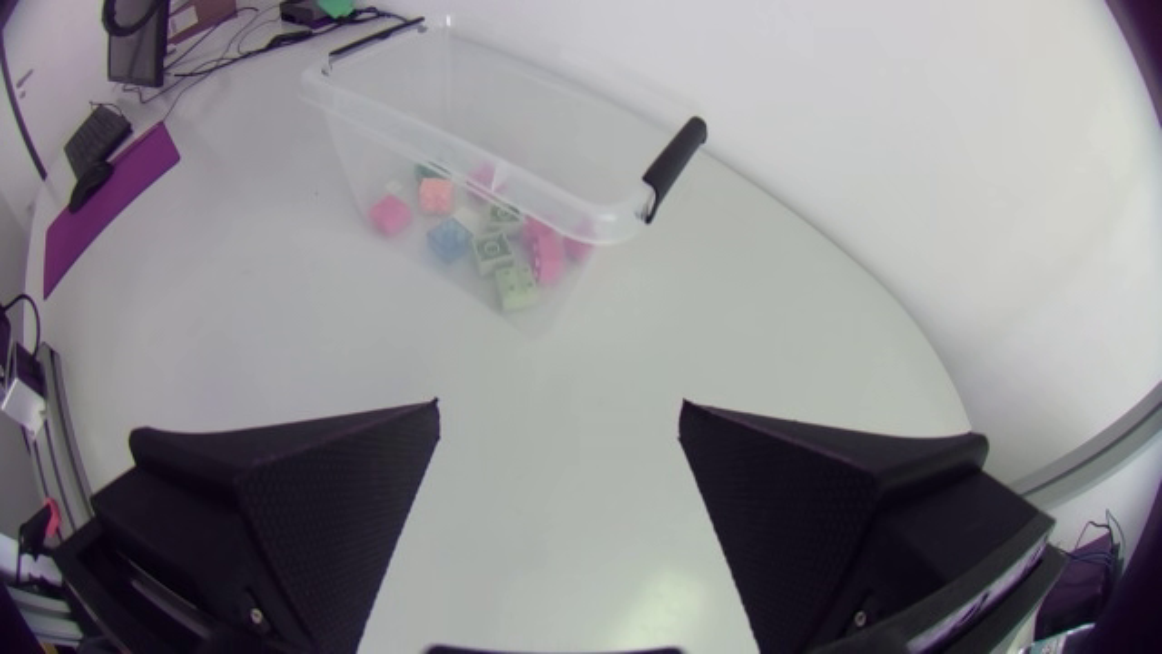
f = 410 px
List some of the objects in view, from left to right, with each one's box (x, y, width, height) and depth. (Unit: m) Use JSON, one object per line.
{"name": "clear plastic bin", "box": [303, 18, 403, 307], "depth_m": 0.203}
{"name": "pink toy block", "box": [369, 194, 43, 42], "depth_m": 0.344}
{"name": "pink toy block", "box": [419, 178, 35, 38], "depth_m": 0.266}
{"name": "blue toy block", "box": [427, 218, 45, 45], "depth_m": 0.312}
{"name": "pink toy block", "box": [468, 164, 26, 38], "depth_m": 0.206}
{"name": "light green toy block", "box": [472, 233, 44, 43], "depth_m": 0.295}
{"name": "light green toy block", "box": [485, 203, 38, 33], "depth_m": 0.251}
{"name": "pink toy block", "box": [521, 216, 35, 31], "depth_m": 0.245}
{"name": "pink toy block", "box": [530, 233, 35, 52], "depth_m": 0.257}

